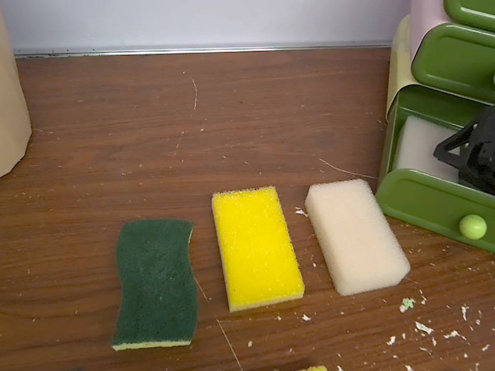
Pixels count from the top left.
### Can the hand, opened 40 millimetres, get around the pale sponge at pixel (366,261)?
No.

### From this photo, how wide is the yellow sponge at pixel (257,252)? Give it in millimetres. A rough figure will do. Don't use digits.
Sixty-eight millimetres.

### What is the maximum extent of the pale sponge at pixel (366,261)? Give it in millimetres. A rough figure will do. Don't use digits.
One hundred twelve millimetres.

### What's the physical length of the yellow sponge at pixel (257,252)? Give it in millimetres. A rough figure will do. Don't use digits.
One hundred eleven millimetres.

